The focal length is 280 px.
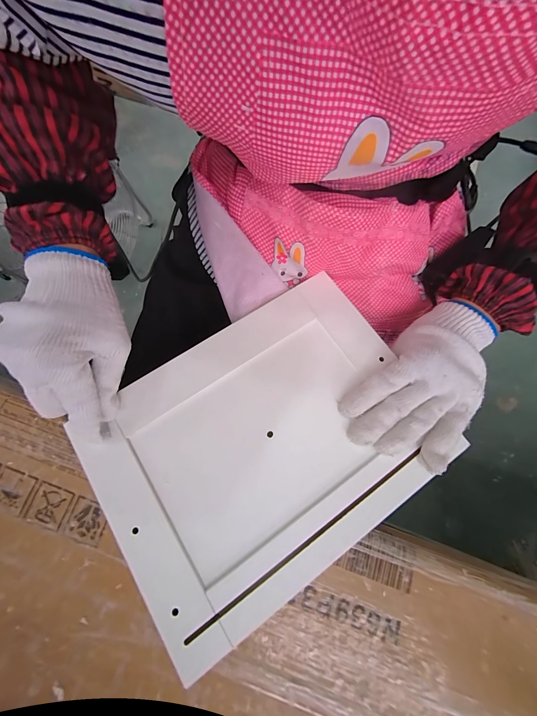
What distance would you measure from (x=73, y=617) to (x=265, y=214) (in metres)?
0.37

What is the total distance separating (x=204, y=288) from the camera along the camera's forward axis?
0.34 m

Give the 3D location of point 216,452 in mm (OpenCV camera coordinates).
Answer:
(-47, 84, 251)

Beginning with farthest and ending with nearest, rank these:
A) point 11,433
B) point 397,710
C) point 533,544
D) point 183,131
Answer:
1. point 183,131
2. point 533,544
3. point 11,433
4. point 397,710

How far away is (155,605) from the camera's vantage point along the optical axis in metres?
0.21

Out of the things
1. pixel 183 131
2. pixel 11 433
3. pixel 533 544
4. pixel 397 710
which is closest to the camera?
pixel 397 710

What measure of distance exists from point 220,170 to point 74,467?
318 millimetres

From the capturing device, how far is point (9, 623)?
216 millimetres

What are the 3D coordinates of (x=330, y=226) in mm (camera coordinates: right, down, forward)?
(55, -115, 247)

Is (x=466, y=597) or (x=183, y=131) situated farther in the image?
(x=183, y=131)

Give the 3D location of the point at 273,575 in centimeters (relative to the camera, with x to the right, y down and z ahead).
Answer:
(0.4, 16.7, 21.6)

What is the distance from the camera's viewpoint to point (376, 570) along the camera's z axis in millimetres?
229

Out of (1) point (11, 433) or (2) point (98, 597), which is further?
(1) point (11, 433)

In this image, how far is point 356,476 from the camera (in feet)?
0.80

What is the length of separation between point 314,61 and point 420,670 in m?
0.40

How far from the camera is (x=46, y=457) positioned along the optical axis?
0.25 meters

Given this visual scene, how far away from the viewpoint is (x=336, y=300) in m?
0.29

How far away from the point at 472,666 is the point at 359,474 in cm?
15.5

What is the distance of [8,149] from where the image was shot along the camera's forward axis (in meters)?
0.21

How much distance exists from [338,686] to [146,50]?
1.384 feet

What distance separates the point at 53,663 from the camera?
0.21 meters

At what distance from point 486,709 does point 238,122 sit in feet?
1.43

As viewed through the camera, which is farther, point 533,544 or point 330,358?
point 533,544
